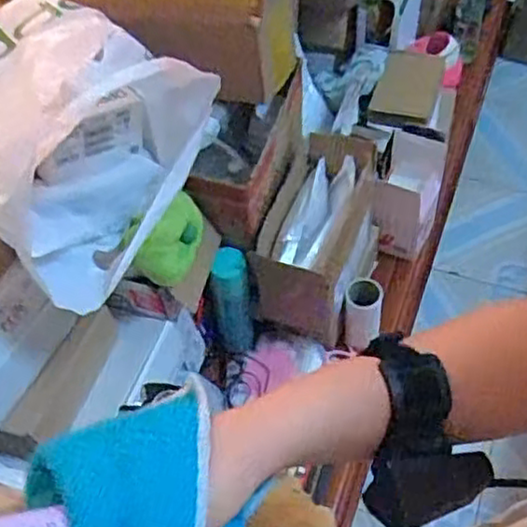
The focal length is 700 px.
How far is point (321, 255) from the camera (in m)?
0.817
